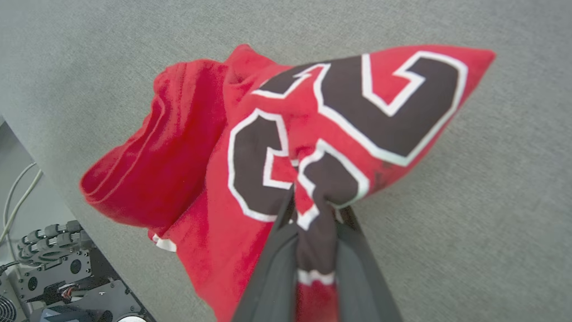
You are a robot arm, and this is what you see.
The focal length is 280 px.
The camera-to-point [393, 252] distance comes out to 7.1 in.
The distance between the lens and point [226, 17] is 11.2 in.
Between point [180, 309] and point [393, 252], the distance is 6.9 in.
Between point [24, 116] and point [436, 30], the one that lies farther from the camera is point [24, 116].
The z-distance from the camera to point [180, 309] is 8.8 in.
